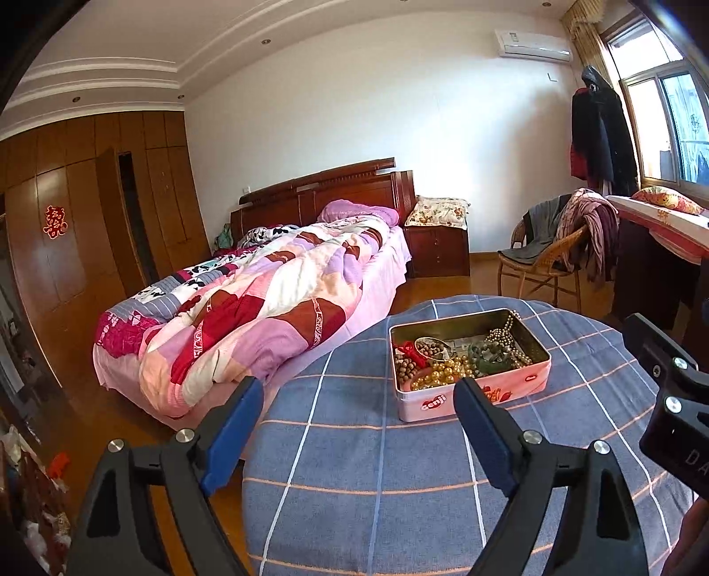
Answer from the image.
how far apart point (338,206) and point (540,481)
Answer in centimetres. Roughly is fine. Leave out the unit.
231

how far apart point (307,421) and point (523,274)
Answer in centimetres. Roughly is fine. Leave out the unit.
119

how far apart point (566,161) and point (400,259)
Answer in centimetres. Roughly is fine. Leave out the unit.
195

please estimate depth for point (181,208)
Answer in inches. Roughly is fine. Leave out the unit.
108

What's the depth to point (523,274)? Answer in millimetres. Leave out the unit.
1106

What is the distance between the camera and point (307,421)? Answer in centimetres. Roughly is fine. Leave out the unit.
31

